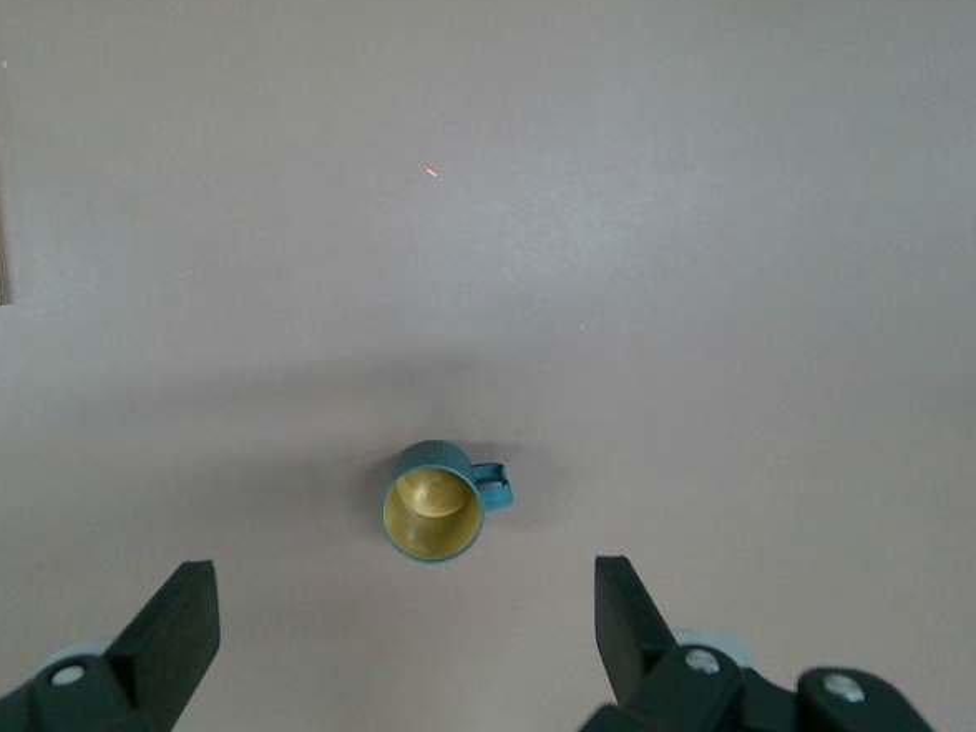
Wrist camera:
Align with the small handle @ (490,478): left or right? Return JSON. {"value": "right"}
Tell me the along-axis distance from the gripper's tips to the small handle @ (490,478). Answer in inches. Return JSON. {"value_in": 15.7}
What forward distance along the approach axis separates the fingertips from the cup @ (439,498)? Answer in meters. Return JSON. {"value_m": 0.422}
